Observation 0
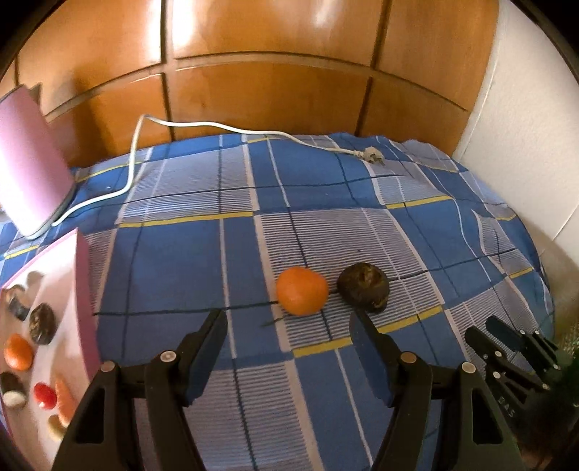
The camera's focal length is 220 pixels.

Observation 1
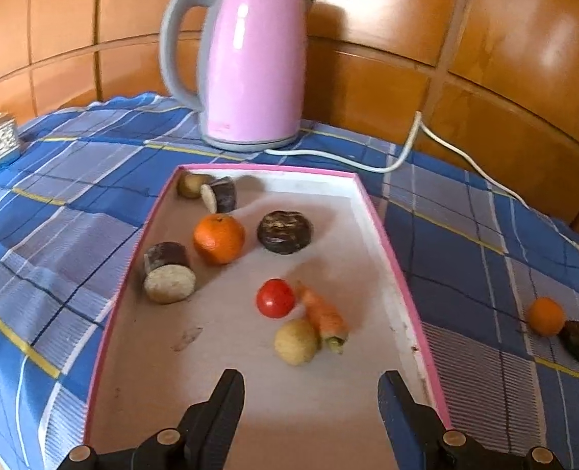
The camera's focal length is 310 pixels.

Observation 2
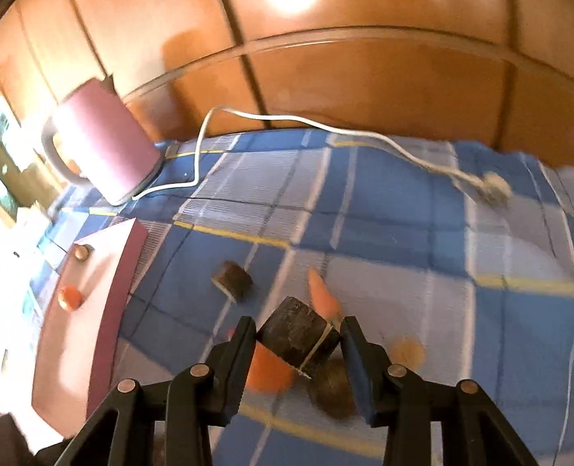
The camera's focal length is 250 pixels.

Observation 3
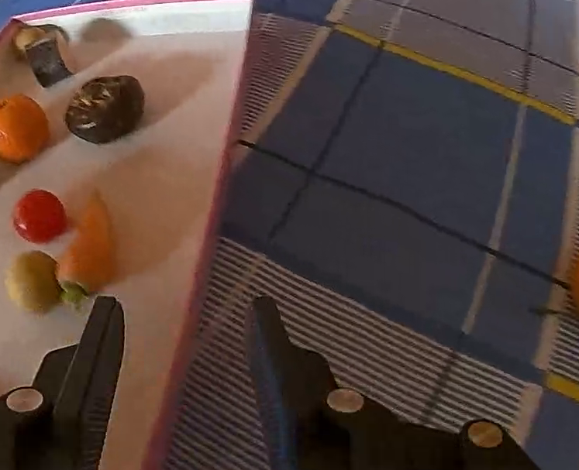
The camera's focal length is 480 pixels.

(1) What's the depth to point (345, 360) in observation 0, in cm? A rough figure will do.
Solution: 15
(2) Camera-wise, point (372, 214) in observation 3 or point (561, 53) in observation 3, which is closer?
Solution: point (372, 214) in observation 3
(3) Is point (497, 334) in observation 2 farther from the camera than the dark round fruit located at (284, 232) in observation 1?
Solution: no
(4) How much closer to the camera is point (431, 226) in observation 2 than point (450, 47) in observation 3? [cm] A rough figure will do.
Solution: 6
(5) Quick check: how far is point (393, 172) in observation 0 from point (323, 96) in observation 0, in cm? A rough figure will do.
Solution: 21
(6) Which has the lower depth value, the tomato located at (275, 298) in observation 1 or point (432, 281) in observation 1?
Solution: tomato located at (275, 298) in observation 1
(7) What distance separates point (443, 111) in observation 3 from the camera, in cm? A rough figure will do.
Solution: 25
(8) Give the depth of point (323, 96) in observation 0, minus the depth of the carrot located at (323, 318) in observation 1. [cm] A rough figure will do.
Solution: 16
